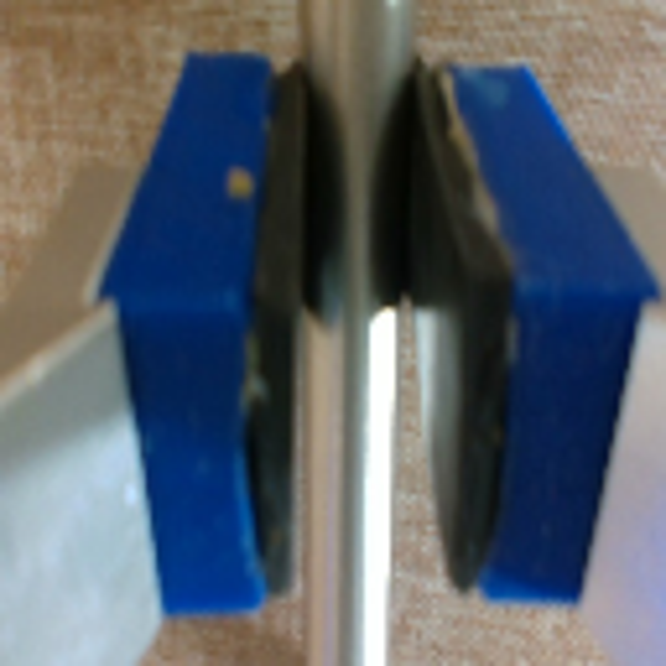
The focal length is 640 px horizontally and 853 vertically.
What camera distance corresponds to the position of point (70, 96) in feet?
0.846

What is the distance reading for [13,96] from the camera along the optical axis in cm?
26.0

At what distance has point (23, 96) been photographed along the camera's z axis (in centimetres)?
26.0
